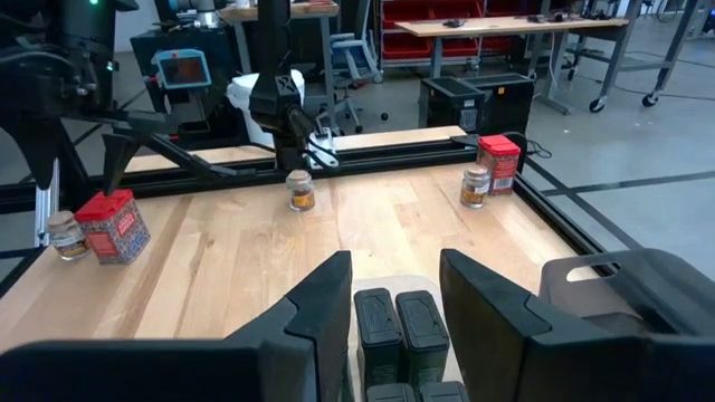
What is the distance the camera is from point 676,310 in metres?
0.34

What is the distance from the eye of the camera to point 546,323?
63 mm

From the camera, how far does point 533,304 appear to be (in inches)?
2.77

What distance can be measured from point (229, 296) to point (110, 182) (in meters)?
0.18

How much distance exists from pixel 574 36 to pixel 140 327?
466.8cm

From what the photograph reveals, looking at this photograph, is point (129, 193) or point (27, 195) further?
point (27, 195)

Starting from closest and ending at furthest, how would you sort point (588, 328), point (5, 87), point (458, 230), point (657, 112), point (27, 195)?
point (588, 328)
point (5, 87)
point (458, 230)
point (27, 195)
point (657, 112)

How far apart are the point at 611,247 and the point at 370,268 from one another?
1825 mm

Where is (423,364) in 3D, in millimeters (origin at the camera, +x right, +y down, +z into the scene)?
(49, 122, 270)

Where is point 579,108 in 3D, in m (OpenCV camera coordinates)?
(2.140, -0.901, 3.466)

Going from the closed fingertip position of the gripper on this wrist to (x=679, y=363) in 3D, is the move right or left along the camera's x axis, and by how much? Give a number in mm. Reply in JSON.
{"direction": "right", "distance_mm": 21}

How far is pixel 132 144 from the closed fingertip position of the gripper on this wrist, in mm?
375

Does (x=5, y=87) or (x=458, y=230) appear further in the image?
(x=458, y=230)

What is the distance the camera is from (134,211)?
491 millimetres

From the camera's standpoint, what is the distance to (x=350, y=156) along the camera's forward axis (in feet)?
2.28

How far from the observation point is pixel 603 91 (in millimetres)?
3364

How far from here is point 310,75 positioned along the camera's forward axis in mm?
3032

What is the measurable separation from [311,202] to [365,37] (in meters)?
2.79

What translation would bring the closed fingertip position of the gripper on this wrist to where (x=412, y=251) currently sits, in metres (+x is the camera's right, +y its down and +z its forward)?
(0.062, 0.049, 0.375)

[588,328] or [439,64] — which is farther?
[439,64]

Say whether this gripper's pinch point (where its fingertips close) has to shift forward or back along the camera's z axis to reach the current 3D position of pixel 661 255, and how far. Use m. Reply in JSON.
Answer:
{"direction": "forward", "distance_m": 0.234}

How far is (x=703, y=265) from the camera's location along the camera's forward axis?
165.7 cm

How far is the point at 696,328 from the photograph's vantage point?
329mm

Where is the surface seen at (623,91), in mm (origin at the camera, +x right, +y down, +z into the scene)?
(2843, -1187, 3820)

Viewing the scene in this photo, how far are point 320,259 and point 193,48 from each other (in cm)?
238.8

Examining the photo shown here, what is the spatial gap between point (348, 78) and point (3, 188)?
8.885ft

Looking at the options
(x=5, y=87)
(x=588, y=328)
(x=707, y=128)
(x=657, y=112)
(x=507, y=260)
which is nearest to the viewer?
(x=588, y=328)
